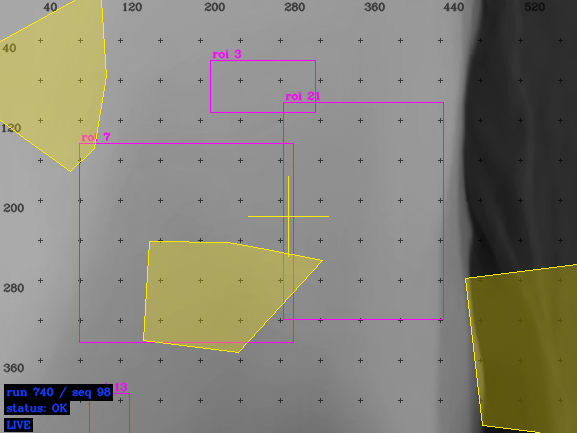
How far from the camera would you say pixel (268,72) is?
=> about 28.0 cm
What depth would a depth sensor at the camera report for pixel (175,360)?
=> about 22.7 cm
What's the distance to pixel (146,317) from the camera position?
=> about 22.4 cm
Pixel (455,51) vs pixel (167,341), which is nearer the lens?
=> pixel (167,341)
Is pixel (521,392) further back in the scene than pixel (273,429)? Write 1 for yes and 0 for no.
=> 1
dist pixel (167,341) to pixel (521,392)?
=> about 14.6 cm
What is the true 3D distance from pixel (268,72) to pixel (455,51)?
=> about 10.6 cm
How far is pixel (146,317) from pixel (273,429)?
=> about 4.7 cm
